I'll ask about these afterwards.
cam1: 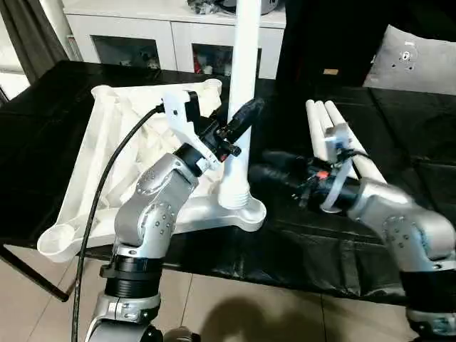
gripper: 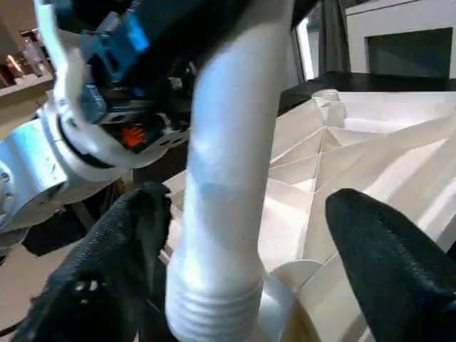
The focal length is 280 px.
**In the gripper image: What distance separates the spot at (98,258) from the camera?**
About 3 inches.

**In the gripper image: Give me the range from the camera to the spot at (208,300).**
About 4 inches.

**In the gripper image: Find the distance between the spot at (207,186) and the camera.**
About 4 inches.

